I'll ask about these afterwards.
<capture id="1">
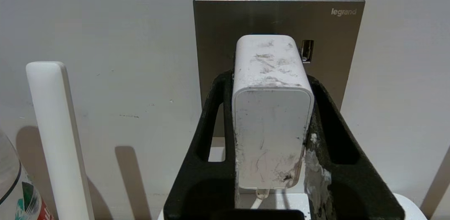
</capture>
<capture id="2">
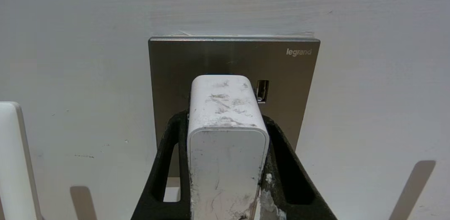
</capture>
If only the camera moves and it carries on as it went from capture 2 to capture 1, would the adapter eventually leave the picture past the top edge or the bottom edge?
the top edge
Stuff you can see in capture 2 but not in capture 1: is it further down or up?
up
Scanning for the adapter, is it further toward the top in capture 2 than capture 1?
no
